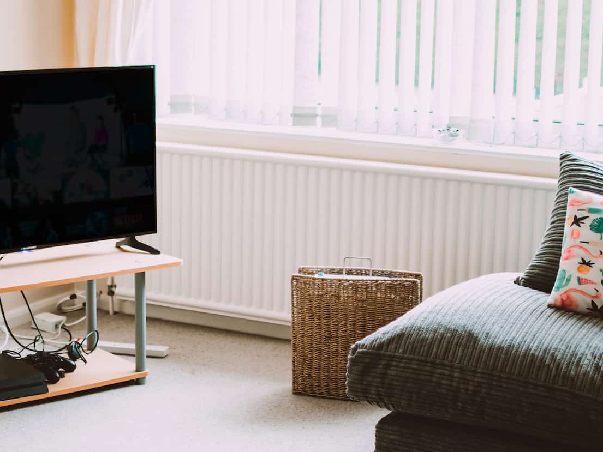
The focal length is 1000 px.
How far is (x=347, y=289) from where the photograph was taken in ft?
10.9

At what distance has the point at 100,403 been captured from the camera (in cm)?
332

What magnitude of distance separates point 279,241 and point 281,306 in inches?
10.4

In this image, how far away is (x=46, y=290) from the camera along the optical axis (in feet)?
14.0

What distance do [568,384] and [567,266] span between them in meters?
0.52

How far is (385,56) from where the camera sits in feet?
12.4

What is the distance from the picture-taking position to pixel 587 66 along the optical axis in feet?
11.5

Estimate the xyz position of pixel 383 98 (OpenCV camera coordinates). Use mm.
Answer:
(310, -484, 3808)

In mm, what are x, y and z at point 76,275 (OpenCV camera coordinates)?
(-727, 159, 3241)

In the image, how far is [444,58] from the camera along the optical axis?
368cm

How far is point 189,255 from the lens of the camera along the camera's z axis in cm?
413

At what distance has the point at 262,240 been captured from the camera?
397 centimetres

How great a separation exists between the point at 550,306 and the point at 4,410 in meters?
1.75

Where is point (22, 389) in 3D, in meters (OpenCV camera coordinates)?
(-0.90, 0.53, 3.23)

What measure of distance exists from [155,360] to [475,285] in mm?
1348

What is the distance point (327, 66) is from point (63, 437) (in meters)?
1.72

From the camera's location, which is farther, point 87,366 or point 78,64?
point 78,64

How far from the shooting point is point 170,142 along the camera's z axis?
4155 mm

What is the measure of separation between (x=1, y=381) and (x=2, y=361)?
202mm
